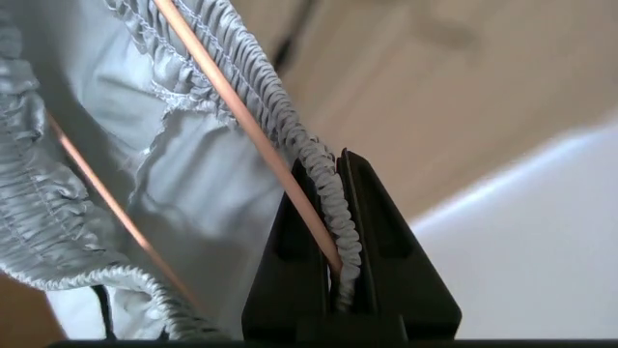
Need depth of the surface at [556, 225] from the camera.
~79.3 cm

Quick one: the surface at [528, 225] or the surface at [269, 19], which is farther out from the camera?
the surface at [528, 225]

Estimate the camera's range to the surface at [603, 74].
~69.4 cm

What is the depth value of the surface at [582, 142]?
~77.6 cm

Estimate the distance between the camera and the surface at [461, 55].
~75.4 cm

From the viewpoint of this shot, is the surface at [582, 61] under 28 cm away?
no

